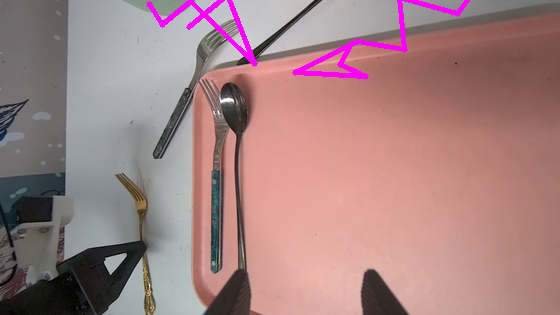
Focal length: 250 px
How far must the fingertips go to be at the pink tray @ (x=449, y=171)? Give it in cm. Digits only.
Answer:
16.0
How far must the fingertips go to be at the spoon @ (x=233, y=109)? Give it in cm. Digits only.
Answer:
22.0
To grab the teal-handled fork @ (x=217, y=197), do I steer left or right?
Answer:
left
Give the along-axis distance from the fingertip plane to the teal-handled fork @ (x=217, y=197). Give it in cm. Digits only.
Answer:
17.6
